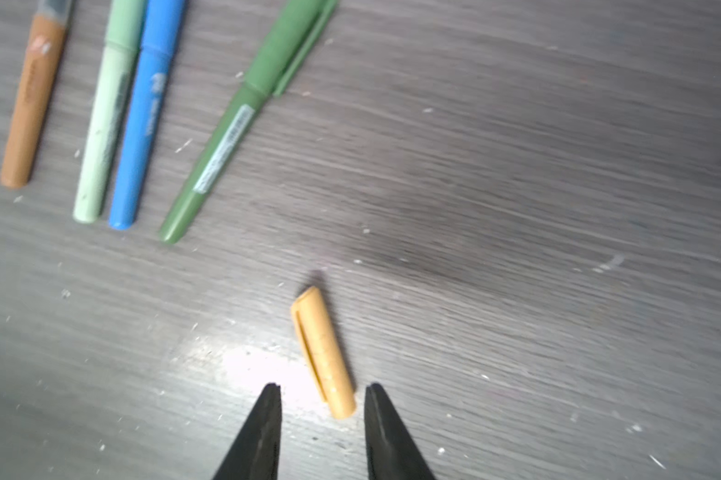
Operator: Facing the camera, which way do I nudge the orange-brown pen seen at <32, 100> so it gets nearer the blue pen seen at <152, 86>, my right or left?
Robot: Left.
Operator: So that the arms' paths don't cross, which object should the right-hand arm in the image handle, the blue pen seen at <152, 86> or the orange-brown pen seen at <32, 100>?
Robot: The blue pen.
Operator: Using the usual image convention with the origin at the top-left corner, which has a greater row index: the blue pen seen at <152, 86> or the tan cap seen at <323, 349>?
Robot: The tan cap.
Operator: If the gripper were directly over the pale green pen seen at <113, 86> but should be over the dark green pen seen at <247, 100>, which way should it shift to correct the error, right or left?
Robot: Right.
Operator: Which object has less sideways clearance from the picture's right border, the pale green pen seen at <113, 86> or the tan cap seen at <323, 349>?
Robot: The tan cap.
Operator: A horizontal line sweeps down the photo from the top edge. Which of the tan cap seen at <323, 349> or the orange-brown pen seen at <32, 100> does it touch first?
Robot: The orange-brown pen.
